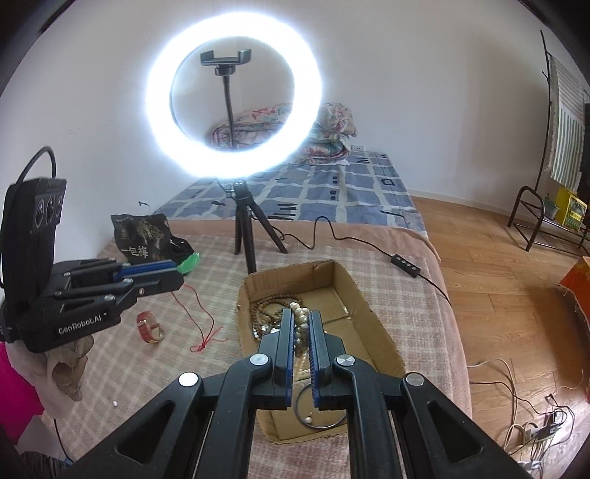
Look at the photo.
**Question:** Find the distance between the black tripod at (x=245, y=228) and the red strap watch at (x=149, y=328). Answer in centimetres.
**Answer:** 24.9 cm

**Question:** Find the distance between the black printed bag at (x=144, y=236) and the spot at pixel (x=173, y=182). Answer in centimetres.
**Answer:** 59.9 cm

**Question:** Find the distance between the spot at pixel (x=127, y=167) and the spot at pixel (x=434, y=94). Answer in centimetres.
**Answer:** 178.2 cm

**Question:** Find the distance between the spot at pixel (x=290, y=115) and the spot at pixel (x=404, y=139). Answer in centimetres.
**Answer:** 142.2 cm

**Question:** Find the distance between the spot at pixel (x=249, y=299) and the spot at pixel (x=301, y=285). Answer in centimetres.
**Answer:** 9.4 cm

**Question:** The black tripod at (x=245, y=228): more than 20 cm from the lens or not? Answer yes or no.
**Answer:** yes

